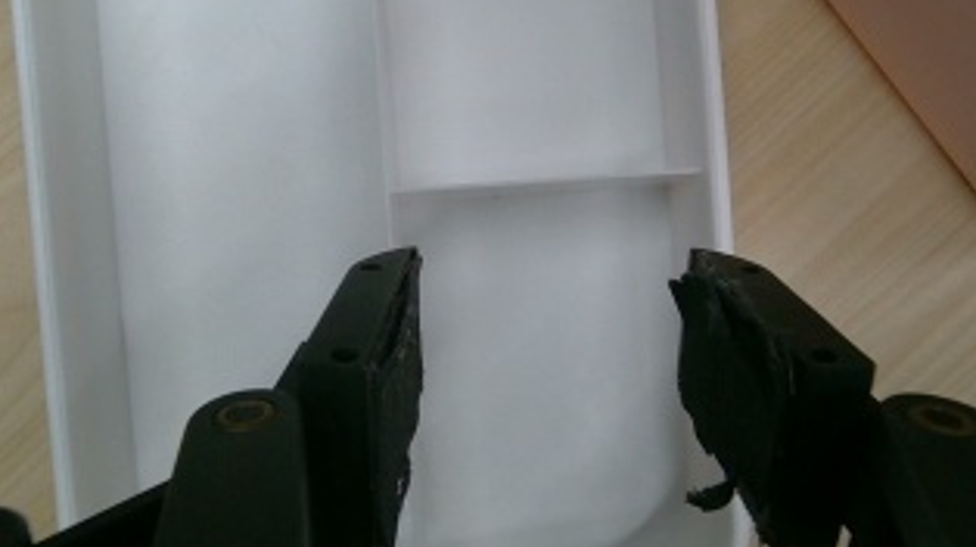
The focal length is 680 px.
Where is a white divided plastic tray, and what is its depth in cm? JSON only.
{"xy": [340, 79], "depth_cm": 18.0}
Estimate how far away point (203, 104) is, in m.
0.18
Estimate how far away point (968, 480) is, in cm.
6.1
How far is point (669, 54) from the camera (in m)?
0.18
